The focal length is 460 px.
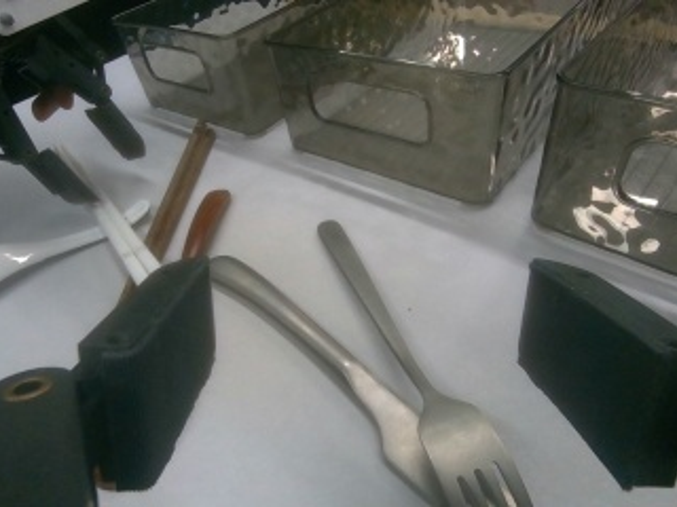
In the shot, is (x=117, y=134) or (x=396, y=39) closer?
(x=117, y=134)

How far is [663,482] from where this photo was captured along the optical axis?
0.236 feet

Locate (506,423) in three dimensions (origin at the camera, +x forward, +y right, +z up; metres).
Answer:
(0.172, 0.062, -0.063)

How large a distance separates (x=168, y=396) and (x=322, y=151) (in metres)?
0.255

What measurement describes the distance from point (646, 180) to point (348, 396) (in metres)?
0.192

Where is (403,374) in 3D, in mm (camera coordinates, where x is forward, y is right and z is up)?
(193, 27, -51)

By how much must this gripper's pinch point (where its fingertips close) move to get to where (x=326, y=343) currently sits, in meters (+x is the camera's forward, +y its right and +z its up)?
(0.090, -0.011, -0.033)

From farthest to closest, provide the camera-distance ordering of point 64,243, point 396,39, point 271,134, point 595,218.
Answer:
point 396,39 → point 271,134 → point 64,243 → point 595,218

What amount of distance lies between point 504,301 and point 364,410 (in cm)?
8.3

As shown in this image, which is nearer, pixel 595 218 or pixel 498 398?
pixel 498 398

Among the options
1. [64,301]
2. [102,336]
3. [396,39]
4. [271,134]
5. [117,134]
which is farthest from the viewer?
[396,39]

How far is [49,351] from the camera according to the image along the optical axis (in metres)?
0.224

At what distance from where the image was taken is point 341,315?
0.714ft

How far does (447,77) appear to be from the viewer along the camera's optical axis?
21.7 centimetres

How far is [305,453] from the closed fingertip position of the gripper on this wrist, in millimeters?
93

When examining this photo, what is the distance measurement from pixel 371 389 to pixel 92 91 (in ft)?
0.826

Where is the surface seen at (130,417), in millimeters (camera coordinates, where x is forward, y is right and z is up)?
(64, -29, -23)

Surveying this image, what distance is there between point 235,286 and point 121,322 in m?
0.166

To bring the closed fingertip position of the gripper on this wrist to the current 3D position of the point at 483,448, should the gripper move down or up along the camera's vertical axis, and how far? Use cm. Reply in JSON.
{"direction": "down", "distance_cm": 5.4}

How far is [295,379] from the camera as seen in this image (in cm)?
19.6

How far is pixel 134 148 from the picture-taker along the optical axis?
31.1 centimetres

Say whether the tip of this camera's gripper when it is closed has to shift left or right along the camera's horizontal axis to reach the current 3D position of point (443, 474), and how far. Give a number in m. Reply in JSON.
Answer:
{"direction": "right", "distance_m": 0.026}

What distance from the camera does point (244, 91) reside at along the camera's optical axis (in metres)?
0.326

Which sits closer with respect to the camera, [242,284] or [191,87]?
[242,284]

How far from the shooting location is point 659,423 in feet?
0.226

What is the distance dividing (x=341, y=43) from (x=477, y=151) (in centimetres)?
15.6

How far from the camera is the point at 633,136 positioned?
179 millimetres
